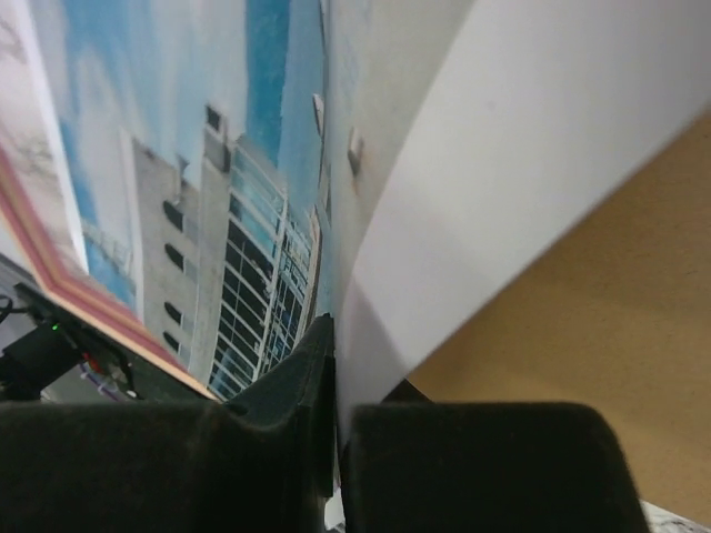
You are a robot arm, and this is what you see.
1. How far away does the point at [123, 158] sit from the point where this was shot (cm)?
25.3 cm
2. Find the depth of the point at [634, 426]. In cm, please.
16.4 cm
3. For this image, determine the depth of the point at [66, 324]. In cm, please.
50.8 cm
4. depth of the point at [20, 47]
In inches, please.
9.7 in
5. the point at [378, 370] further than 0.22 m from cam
no
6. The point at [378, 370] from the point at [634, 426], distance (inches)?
5.1 in
